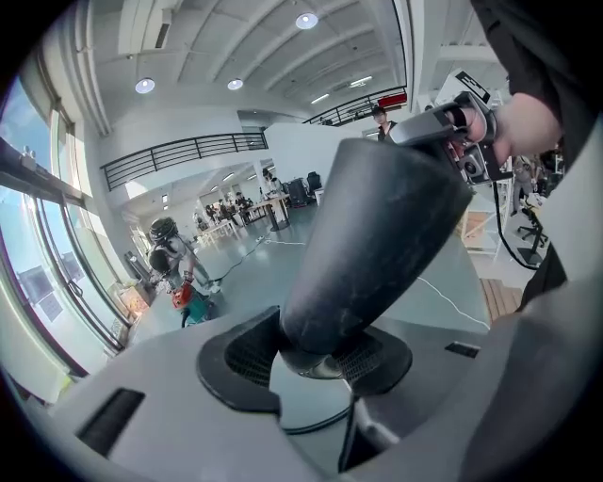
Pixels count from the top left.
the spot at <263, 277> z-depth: 1.85 meters.
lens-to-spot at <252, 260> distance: 2.43 meters.
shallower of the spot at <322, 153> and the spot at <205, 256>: The spot at <205, 256>.
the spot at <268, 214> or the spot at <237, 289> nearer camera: The spot at <237, 289>.
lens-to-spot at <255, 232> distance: 4.06 meters.
